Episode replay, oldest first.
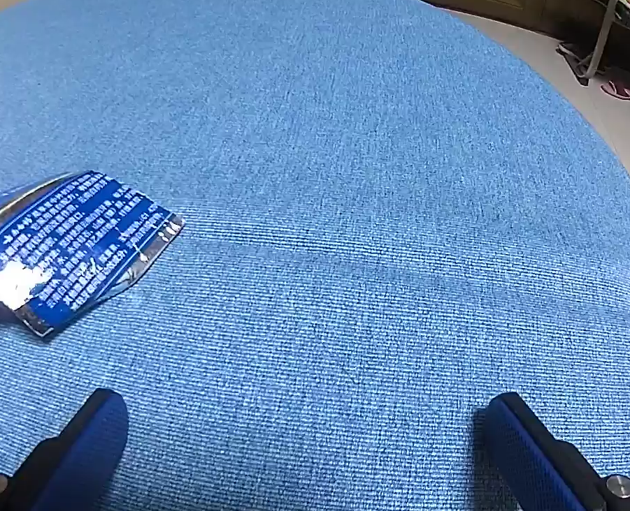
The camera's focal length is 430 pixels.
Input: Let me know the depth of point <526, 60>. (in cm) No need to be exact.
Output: Depth: 166 cm.
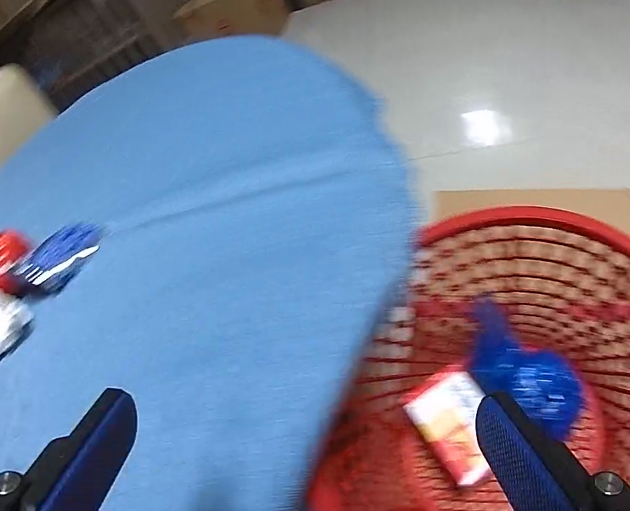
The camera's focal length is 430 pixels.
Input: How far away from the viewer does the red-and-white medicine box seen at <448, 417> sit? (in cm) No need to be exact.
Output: 28 cm, roughly.
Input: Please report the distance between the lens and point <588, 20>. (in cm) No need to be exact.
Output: It's roughly 130 cm from the lens.
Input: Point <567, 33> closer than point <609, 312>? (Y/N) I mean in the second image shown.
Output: N.
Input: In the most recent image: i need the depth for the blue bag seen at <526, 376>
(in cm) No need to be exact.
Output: About 26 cm from the camera.
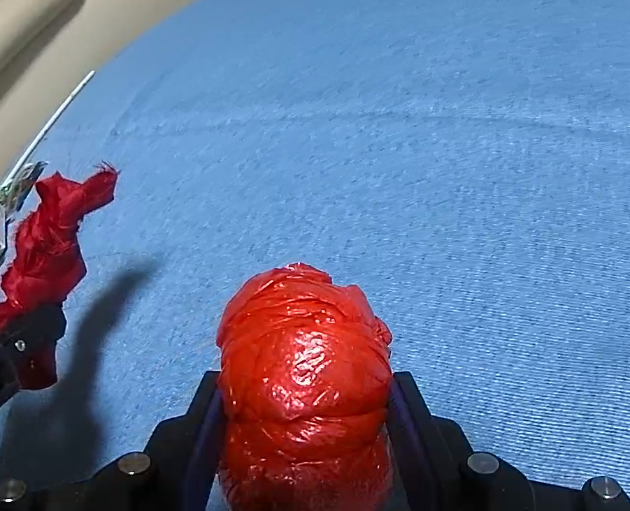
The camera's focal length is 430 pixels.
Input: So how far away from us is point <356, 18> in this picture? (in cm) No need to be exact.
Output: 36 cm, roughly.
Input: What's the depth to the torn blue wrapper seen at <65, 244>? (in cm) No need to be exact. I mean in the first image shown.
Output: Looks like 12 cm.
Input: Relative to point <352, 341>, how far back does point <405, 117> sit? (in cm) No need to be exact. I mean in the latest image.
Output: Around 14 cm deeper.
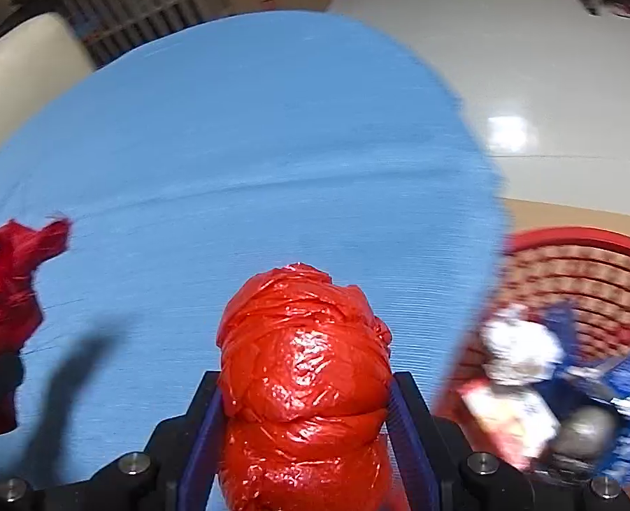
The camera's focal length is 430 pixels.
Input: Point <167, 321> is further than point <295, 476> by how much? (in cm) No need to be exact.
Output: 16 cm.
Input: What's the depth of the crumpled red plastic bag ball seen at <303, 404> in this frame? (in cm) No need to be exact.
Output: Approximately 10 cm.
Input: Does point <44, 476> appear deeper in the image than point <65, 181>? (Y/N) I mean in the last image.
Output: N.
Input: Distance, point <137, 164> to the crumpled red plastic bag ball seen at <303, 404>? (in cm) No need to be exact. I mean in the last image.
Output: Estimated: 36 cm.
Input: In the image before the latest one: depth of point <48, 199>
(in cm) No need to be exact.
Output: About 19 cm from the camera.
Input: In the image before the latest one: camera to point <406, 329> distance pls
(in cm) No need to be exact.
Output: Its depth is about 18 cm.
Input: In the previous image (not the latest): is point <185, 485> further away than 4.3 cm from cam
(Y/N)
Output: Y.
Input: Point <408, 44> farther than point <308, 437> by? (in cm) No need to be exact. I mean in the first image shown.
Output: My estimate is 16 cm.
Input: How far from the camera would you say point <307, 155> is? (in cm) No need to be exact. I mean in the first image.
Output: Point <307, 155> sits about 18 cm away.
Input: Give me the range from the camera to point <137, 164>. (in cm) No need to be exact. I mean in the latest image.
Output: I'd estimate 39 cm.
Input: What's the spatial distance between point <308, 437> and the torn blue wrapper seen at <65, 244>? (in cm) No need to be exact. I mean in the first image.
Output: Estimated: 10 cm.
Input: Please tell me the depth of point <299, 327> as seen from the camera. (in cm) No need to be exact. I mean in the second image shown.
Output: Roughly 21 cm.
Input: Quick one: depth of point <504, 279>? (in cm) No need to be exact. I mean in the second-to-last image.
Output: It's about 17 cm away.
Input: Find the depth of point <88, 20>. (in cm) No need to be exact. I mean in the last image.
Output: Roughly 190 cm from the viewpoint.
